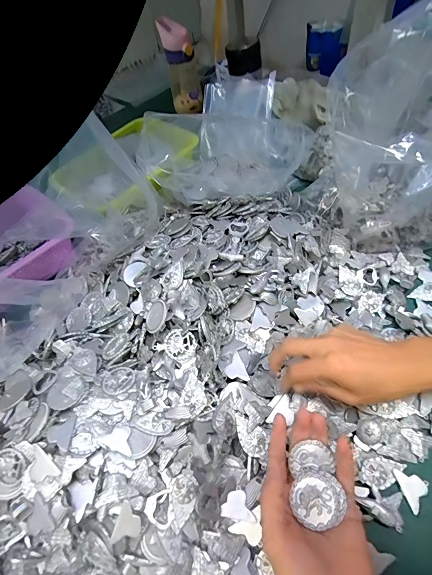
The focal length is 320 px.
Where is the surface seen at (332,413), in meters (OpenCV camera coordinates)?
(0.123, 0.133, 0.333)

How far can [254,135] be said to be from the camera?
2.098ft

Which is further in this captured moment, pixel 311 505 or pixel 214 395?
pixel 214 395

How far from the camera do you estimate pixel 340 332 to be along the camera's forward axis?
307 millimetres

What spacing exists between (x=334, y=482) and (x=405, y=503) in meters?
0.10

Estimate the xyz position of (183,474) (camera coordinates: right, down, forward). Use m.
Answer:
(-0.030, 0.175, 0.296)

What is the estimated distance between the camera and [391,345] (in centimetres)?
29.7

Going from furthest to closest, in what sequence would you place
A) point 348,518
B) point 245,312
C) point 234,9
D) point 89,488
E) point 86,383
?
point 234,9, point 245,312, point 86,383, point 89,488, point 348,518

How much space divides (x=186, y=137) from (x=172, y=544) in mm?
660

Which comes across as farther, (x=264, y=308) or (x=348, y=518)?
(x=264, y=308)

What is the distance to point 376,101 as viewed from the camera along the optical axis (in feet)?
1.94

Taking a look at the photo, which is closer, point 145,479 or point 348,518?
point 348,518

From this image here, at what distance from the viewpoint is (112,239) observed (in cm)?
53.1

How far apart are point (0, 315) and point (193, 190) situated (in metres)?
0.36

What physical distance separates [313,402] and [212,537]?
160mm

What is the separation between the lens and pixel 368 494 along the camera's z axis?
0.30 m

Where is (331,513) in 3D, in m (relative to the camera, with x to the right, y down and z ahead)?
(0.089, 0.174, 0.244)

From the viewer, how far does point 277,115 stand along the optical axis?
636mm

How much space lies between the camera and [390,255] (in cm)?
46.1

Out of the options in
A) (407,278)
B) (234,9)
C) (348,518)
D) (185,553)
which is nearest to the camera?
(348,518)

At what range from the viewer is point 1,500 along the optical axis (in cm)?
29.9

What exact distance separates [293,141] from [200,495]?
622 millimetres

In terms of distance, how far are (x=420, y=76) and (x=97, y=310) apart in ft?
1.93
